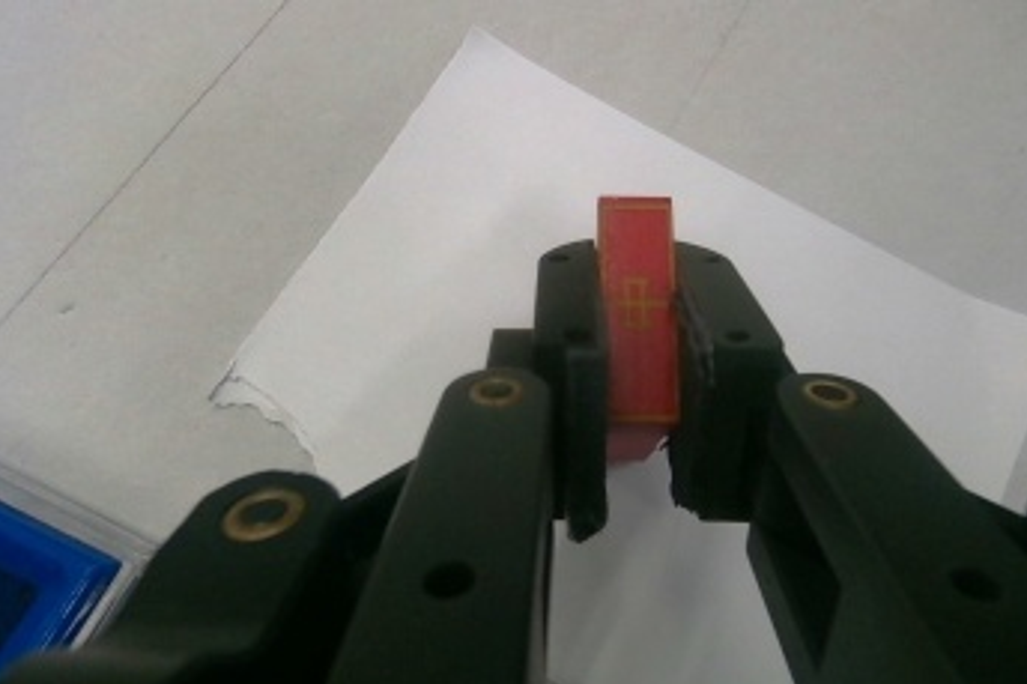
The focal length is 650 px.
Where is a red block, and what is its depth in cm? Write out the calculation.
Position in the image: (637, 225)
Endpoints: (634, 197), (643, 457)
Apparent size = √((643 − 634)² + (457 − 197)²) = 260 px
True size ≈ 4.4 cm
Distance = focal length × true size ÷ apparent size = 650 × 4.4 ÷ 260 = 11.0 cm
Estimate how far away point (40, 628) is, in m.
0.097
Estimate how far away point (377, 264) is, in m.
0.132
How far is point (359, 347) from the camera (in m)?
0.128
